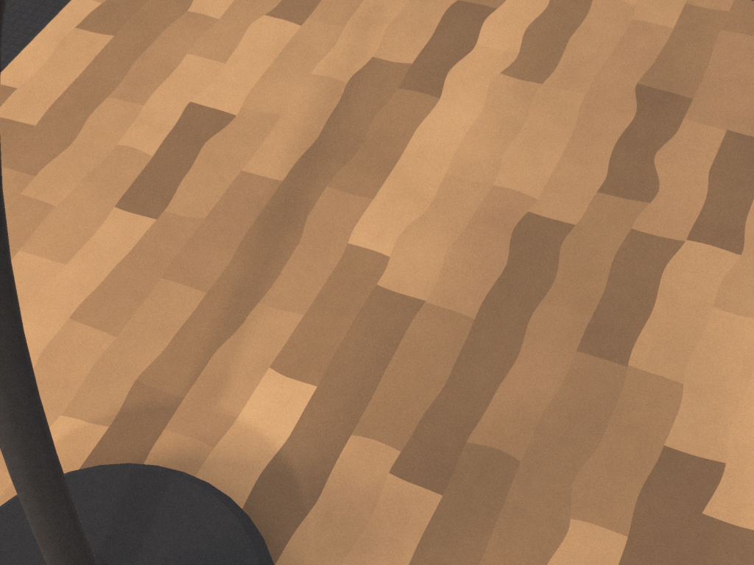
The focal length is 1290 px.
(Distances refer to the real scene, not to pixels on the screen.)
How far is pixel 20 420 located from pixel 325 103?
0.341 m

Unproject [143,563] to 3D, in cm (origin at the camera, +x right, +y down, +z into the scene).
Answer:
(-8.6, 10.3, 47.4)

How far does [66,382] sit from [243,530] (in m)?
0.123

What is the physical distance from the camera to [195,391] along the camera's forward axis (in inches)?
21.56

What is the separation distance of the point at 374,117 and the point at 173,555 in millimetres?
269

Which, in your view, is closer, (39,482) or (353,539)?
(39,482)

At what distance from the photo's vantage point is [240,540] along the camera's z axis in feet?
1.567

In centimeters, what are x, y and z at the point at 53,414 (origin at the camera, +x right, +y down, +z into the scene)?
(-13.7, 5.6, 54.4)

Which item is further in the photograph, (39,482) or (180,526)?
(180,526)

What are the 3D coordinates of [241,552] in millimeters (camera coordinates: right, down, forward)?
(-50, 99, 474)

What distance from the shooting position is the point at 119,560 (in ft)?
1.559

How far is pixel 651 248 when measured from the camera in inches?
23.03

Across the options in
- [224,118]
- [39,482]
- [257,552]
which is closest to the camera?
[39,482]

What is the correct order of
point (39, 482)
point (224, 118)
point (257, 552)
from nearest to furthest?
point (39, 482) → point (257, 552) → point (224, 118)

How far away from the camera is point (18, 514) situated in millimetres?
491

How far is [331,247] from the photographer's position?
598 millimetres

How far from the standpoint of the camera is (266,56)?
0.695 meters

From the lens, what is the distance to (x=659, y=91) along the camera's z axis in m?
0.656

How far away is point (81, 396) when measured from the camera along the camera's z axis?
0.550 m

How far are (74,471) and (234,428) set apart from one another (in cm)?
6.7

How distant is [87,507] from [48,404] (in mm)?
72

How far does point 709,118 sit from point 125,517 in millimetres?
346

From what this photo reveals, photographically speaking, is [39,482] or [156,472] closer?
[39,482]
